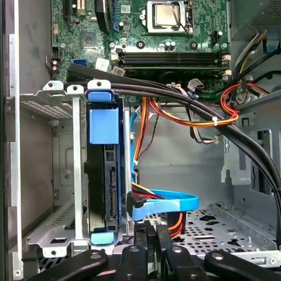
camera to the motherboard located at column 143, row 29 distance pls
Reply in plain English.
=> It's roughly 12.6 inches from the lens.
Please report the distance between the lens and the spot at column 268, row 61. Reply in plain English.
=> It's about 13.4 inches away.
Camera distance of the spot at column 63, row 57? Reply in plain English.
=> The depth is 12.3 inches.
I'm wondering how far the motherboard located at column 143, row 29 is from the spot at column 266, row 247. Reply in plain English.
=> ~11.5 inches
what depth is the spot at column 15, row 186 at
Reply in plain English.
=> The spot at column 15, row 186 sits about 6.2 inches away.
What's the distance to the spot at column 100, row 244 from the camera position? Reply in plain English.
=> Around 6.6 inches.
Tell me the distance from the viewpoint to the spot at column 266, row 247. Reply in plain English.
=> Roughly 7.5 inches.
Estimate depth: the spot at column 50, row 31. Reply in plain English.
=> Looks like 12.1 inches.
